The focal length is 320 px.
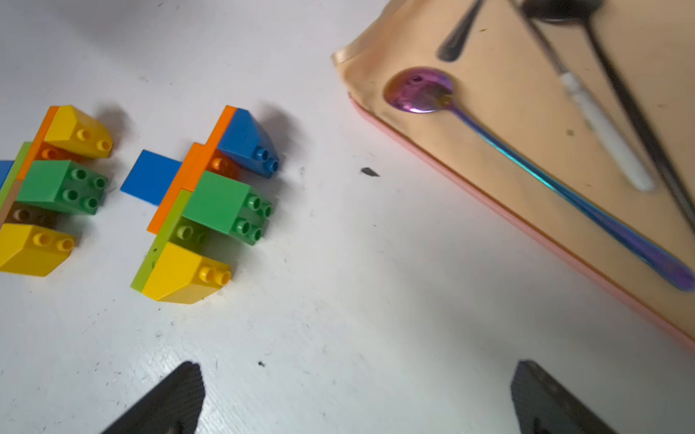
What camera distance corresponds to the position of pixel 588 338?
171 millimetres

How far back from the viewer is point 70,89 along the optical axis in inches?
12.53

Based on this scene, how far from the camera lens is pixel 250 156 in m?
0.215

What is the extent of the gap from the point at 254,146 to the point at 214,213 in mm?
49

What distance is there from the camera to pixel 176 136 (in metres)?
0.271

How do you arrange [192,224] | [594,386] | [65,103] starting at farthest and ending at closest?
[65,103], [192,224], [594,386]

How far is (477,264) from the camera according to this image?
19.3 cm

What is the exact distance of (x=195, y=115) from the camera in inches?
10.77

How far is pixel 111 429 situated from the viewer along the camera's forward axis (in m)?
0.074

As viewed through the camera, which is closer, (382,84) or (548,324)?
(548,324)

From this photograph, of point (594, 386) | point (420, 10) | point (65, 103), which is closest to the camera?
point (594, 386)

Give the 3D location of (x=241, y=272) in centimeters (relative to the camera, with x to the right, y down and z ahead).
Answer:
(-7.3, 3.5, 22.3)

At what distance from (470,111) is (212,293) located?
21.2cm

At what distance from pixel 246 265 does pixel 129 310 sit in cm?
9.1

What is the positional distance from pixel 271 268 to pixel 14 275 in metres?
0.221

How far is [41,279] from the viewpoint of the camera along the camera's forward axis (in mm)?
257

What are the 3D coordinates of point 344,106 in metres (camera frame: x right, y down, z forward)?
(-0.002, -0.082, 0.246)

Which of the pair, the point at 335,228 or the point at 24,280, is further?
the point at 24,280

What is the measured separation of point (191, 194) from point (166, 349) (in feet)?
0.321

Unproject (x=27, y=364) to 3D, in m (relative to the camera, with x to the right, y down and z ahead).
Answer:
(-0.229, 0.097, 0.238)

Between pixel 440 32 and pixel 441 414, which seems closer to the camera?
pixel 441 414

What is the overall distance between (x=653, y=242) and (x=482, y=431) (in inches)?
5.24

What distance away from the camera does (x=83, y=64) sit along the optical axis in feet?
1.070
